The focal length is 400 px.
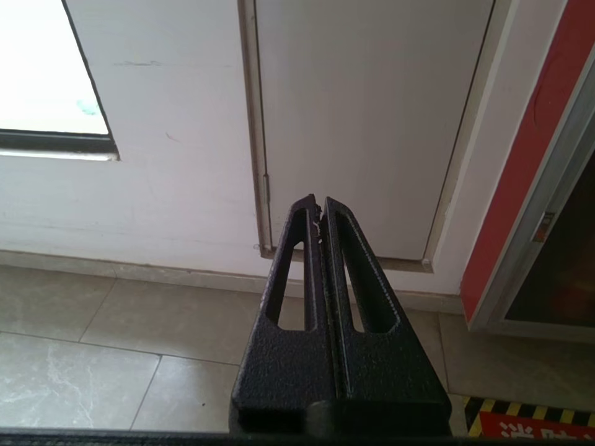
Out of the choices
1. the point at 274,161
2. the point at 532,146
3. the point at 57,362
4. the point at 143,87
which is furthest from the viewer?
the point at 57,362

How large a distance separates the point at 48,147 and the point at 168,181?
0.394m

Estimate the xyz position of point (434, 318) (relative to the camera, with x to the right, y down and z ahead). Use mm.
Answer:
(453, 318, 1347)

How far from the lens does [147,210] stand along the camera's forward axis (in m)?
1.280

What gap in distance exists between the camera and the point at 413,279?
1316mm

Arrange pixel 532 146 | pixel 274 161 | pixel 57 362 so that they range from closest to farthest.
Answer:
pixel 532 146, pixel 274 161, pixel 57 362

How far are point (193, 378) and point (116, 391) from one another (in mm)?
232

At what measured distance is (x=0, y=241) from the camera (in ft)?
4.911

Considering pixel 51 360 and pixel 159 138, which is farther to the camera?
pixel 51 360

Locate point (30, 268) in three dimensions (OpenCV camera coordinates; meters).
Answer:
(-1.055, 0.180, 1.551)

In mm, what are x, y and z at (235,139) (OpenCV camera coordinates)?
(-163, -221, 1069)

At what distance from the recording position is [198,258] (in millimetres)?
1397

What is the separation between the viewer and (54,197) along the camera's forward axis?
1.300 meters

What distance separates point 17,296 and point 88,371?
0.482m

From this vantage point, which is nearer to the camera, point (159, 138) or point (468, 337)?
point (159, 138)

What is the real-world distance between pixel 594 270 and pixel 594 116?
1.353 ft

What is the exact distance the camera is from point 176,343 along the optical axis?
1307 mm

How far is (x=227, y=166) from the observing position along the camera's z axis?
1.128 m

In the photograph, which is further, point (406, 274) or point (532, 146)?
point (406, 274)

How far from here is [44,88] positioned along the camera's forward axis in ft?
3.687

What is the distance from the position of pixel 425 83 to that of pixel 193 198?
0.713 meters

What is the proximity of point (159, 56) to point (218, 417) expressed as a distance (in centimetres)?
97.3

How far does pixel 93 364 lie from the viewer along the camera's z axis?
125.6cm
